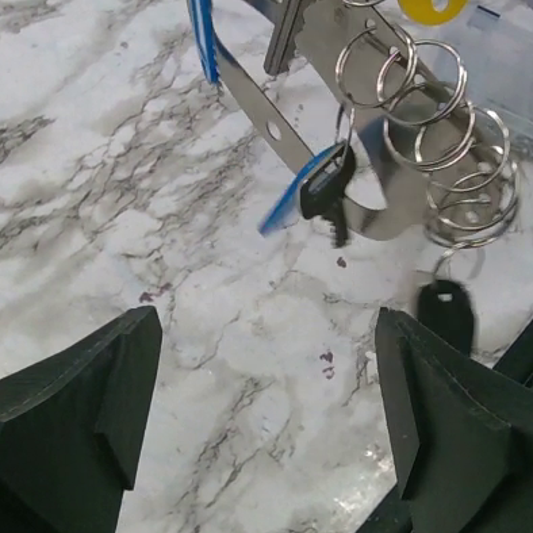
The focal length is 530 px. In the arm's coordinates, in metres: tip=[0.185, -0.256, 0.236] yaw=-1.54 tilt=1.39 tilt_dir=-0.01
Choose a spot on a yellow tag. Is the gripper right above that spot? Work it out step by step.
Yellow tag: at (429, 8)
Where the gripper would land: (205, 452)
Error right in the image ≈ 0.030 m
Error up in the image ≈ 0.065 m
Image right, in the arm's axes = (cos(yaw), sin(yaw)) = (cos(-1.54), sin(-1.54)) = (0.031, -1.000)
Image up, in the arm's axes = (-sin(yaw), cos(yaw)) = (1.000, 0.031)
Move = error right × image right + error up × image up = 0.030 × (0.031, -1.000) + 0.065 × (1.000, 0.031) = (0.066, -0.028) m
Target = tip + move = (0.185, -0.256) + (0.066, -0.028) = (0.251, -0.284) m
Length of the move = √(0.066² + (-0.028)²) = 0.072 m
Lined up (within 0.02 m)? 0.072 ≥ 0.02, so no
